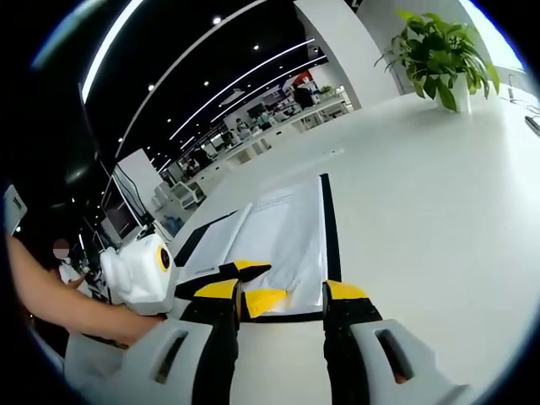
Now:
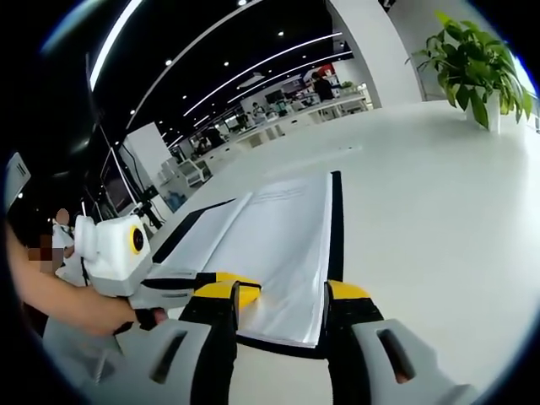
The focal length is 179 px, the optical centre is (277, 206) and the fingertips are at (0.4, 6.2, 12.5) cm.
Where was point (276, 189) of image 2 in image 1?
[273, 196]
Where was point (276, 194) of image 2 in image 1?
[274, 201]
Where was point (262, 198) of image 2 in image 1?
[262, 206]
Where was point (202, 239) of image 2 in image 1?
[213, 250]
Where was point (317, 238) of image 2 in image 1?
[314, 238]
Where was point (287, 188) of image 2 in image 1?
[283, 194]
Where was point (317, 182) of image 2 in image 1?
[309, 186]
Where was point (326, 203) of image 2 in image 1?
[318, 206]
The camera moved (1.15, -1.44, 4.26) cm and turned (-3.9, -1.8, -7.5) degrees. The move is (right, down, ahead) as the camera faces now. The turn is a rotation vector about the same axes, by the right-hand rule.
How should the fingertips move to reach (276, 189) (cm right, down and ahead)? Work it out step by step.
Same point in image 1: (273, 196)
Lens distortion: small
Without the rotation = (273, 196) rotated by (3.9, 1.8, 7.5) degrees = (281, 184)
Disparity in x = 281 - 276 = 5 px, too small to triangulate
Estimated depth ≈ 36.7 cm
Right of the camera = (x - centre x) × depth / focal length = (276 - 277) × 36.7 / 179 = -0.2 cm
Down from the camera = (y - centre y) × depth / focal length = (189 - 206) × 36.7 / 179 = -3.5 cm
Offset = (right, down, depth) - fingertips = (-0.2, -3.5, 36.7) - (0.4, 6.2, 12.5) = (-0.6, -9.7, 24.2) cm
Between the fingers? no
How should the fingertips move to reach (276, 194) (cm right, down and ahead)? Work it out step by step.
Same point in image 1: (274, 201)
Lens distortion: small
Without the rotation = (274, 201) rotated by (3.9, 1.8, 7.5) degrees = (281, 189)
Disparity in x = 281 - 276 = 5 px, too small to triangulate
Estimated depth ≈ 34.7 cm
Right of the camera = (x - centre x) × depth / focal length = (276 - 277) × 34.7 / 179 = -0.2 cm
Down from the camera = (y - centre y) × depth / focal length = (194 - 206) × 34.7 / 179 = -2.3 cm
Offset = (right, down, depth) - fingertips = (-0.2, -2.3, 34.7) - (0.4, 6.2, 12.5) = (-0.6, -8.5, 22.2) cm
Between the fingers? no
